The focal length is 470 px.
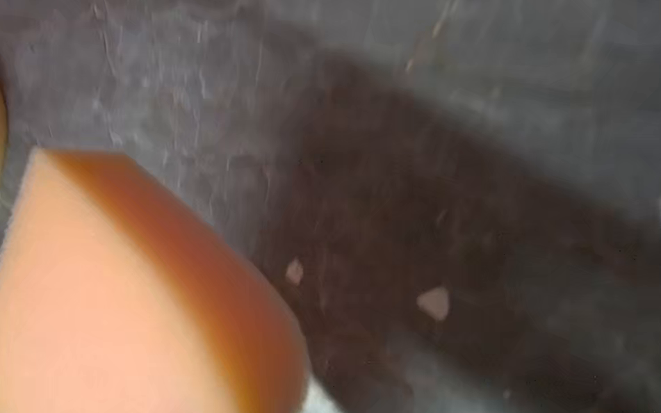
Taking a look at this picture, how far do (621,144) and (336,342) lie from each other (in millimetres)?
96

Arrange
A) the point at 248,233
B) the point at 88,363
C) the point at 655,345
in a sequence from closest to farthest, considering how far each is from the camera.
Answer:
the point at 88,363, the point at 655,345, the point at 248,233

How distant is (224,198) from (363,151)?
61 mm

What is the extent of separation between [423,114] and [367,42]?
0.105 ft

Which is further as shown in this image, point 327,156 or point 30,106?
point 30,106

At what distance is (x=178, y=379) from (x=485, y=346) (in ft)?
0.311

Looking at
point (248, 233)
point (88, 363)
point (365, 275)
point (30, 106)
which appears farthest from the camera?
point (30, 106)

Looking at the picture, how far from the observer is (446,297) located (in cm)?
15.2

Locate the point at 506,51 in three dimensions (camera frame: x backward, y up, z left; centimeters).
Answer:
(-14.9, 4.3, -4.9)

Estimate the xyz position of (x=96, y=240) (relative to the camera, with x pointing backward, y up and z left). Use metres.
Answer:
(-0.091, -0.007, 0.049)

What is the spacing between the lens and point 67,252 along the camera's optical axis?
0.094 m

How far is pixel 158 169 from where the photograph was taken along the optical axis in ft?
0.678

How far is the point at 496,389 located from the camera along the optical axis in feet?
0.478

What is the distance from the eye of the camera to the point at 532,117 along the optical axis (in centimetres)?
14.5

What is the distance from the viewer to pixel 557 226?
0.464 feet

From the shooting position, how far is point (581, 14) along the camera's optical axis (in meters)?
0.142

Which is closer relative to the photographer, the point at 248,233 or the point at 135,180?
the point at 135,180

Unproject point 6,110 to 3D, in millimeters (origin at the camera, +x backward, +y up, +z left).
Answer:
(-272, 59, 216)

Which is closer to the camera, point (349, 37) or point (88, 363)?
point (88, 363)

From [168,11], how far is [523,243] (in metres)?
0.174

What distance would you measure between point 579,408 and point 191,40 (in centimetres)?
18.3

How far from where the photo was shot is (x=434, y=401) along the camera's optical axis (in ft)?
0.499

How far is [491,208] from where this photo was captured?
0.148 m
